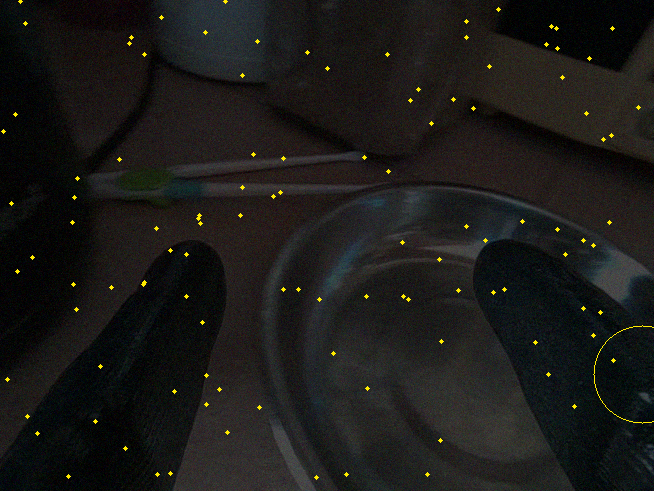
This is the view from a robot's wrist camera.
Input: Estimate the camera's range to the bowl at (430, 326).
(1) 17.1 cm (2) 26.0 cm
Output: 1
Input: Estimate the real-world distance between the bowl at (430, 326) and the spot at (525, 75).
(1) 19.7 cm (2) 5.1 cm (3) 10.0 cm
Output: 1
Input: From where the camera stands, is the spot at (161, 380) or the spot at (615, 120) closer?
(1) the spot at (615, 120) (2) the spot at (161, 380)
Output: 2
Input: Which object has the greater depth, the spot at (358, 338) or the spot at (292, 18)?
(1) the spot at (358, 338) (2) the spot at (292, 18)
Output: 2
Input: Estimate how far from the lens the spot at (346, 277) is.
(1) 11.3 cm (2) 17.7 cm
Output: 2
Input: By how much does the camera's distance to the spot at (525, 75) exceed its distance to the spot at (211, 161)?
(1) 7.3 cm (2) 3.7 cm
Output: 2
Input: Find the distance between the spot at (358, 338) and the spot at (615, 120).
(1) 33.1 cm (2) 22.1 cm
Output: 2
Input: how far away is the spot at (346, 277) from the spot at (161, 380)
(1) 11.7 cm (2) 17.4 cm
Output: 1
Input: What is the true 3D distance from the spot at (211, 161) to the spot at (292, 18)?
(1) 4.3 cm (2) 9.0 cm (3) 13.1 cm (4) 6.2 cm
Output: 2
